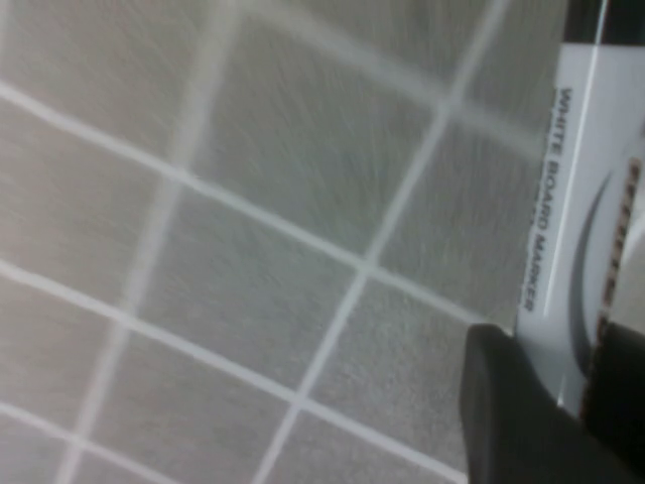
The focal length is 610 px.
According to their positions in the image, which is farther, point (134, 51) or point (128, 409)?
point (128, 409)

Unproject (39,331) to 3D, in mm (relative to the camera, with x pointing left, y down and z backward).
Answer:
(73, 22, -163)

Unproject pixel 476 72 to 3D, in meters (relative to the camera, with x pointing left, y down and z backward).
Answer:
(-0.034, -0.038, -0.130)

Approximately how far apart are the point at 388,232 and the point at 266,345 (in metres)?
0.04

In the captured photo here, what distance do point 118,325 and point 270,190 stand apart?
5.6 centimetres

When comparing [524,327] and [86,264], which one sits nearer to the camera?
[524,327]

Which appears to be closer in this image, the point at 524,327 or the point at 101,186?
the point at 524,327

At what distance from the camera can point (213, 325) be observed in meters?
0.16

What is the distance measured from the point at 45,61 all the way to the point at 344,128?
69mm

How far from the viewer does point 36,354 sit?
0.541 ft

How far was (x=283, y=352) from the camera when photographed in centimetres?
15.8

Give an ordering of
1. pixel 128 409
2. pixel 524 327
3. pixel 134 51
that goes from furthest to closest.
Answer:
pixel 128 409 → pixel 134 51 → pixel 524 327

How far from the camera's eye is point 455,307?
148 mm

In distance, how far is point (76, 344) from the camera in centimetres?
16.3

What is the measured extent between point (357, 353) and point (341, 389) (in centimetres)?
1.1

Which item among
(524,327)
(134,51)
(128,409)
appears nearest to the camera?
(524,327)

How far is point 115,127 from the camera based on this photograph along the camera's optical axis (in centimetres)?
14.3

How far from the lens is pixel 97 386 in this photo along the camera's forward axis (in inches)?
6.56

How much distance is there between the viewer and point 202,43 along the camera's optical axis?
0.13 metres

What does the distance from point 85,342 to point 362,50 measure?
0.338 ft

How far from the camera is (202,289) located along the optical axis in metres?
0.15

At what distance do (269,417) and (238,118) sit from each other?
0.261 ft

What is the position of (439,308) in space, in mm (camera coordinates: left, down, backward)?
(-31, 15, -149)
